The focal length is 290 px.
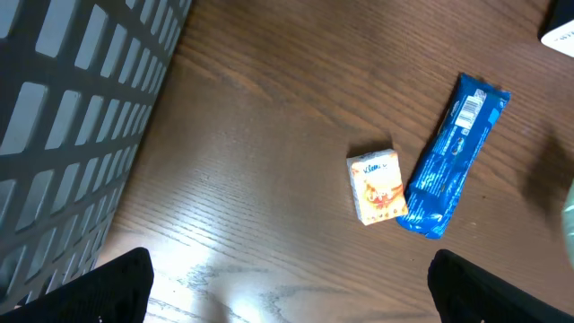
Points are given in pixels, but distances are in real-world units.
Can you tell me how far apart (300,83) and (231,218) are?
0.169 meters

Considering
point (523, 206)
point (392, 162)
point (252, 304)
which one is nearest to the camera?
point (392, 162)

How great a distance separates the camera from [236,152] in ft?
1.053

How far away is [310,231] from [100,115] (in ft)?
0.818

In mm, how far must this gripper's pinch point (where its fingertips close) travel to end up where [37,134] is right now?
105

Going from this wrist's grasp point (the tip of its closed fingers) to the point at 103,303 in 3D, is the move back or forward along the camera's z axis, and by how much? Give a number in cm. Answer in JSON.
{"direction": "back", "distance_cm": 2.3}

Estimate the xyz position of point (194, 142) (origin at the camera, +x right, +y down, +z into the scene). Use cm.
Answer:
(-10.2, -2.2, 31.4)

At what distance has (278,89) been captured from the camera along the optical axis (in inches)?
12.59

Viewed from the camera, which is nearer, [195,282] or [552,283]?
[195,282]

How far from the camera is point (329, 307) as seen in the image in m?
0.354

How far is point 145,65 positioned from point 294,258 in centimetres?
25.3

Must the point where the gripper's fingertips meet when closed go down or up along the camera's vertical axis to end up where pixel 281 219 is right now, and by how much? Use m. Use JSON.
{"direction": "down", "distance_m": 0.032}

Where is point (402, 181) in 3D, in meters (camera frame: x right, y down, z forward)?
(0.137, 0.023, 0.350)

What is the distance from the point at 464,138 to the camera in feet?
1.055

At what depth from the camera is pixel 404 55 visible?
0.334 metres

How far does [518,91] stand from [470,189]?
13.6 cm

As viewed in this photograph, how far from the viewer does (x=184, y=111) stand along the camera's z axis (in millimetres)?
310

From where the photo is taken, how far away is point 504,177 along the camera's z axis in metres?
0.367

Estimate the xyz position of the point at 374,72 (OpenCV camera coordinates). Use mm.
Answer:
(98, -103, 332)

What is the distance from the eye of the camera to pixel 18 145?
0.329ft

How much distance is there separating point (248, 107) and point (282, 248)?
0.167 metres

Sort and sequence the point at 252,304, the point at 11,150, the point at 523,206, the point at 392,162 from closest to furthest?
the point at 11,150
the point at 392,162
the point at 252,304
the point at 523,206

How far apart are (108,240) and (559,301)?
22.91 inches

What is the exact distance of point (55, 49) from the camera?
101 millimetres

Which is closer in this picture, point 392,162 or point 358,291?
point 392,162

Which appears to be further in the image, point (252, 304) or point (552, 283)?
point (552, 283)

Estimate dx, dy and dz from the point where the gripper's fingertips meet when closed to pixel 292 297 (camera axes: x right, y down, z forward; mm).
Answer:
(6, 128, 252)
